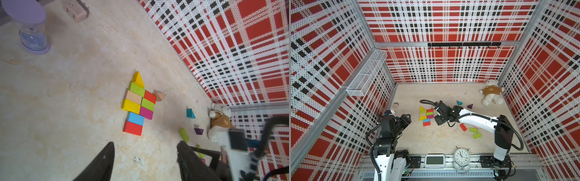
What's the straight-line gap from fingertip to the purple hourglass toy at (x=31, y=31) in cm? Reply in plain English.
Measured at the fingertips, my distance to the purple hourglass toy at (x=31, y=31) is 24.8cm.

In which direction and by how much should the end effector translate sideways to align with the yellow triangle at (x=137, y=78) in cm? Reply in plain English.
The lateral move that lines the hand up with the yellow triangle at (x=137, y=78) is 2.7cm to the left.

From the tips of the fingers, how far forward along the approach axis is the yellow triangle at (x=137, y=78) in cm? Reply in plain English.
Only counting the approach direction, the yellow triangle at (x=137, y=78) is forward of the fingertip plane by 26.3cm.

